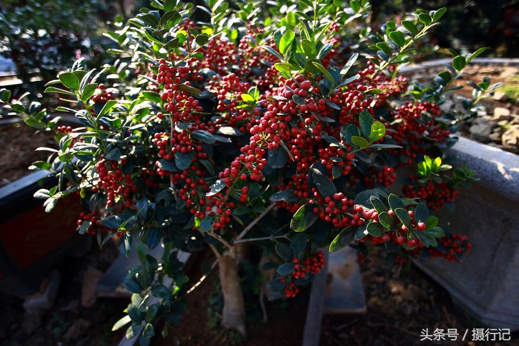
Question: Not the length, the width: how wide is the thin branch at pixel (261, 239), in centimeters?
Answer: 0.3

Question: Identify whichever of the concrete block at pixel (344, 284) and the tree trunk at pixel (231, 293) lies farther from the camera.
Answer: concrete block

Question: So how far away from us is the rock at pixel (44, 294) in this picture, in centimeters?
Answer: 67.9

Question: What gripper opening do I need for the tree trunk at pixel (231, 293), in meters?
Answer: 0.029

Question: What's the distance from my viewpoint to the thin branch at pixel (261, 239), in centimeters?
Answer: 41.4

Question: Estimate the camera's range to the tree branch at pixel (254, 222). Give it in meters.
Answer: 0.396

